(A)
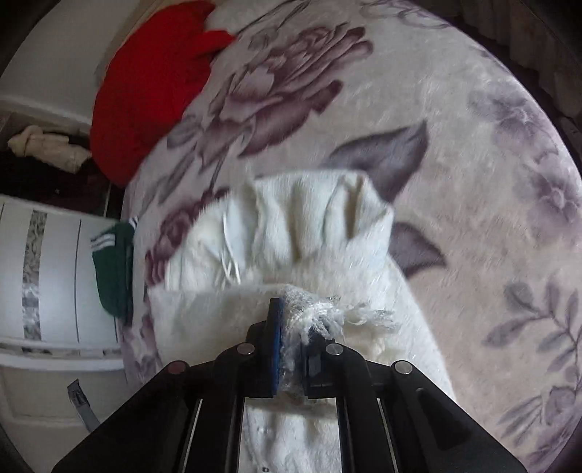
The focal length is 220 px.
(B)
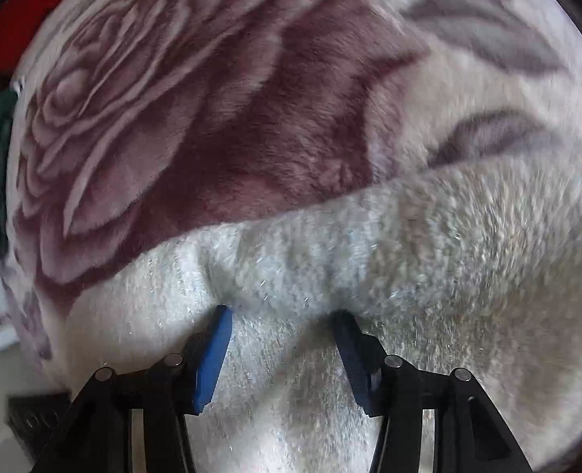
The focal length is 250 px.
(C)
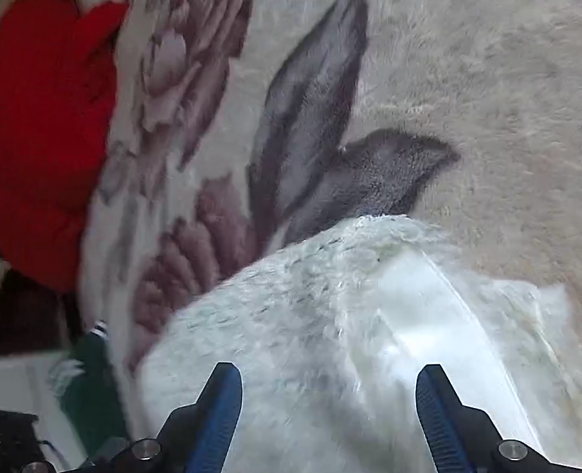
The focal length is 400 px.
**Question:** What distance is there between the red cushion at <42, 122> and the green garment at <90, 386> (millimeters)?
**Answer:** 718 mm

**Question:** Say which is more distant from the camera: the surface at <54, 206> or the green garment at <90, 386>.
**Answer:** the surface at <54, 206>

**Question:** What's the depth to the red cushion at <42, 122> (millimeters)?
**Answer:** 933 mm

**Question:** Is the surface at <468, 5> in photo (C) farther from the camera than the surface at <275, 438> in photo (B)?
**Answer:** yes

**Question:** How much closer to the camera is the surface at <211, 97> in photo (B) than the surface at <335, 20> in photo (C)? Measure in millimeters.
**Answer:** 174 mm

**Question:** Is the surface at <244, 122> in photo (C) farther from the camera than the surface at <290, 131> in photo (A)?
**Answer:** yes

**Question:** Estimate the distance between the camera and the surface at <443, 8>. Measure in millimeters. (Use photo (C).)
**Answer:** 235 mm

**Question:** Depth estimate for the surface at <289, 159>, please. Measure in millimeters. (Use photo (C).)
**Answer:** 351 mm

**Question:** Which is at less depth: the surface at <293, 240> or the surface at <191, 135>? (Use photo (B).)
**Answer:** the surface at <293, 240>

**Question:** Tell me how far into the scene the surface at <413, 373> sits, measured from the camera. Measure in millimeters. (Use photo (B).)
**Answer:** 65 mm

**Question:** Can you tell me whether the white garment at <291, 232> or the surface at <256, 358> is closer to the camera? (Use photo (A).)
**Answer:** the surface at <256, 358>

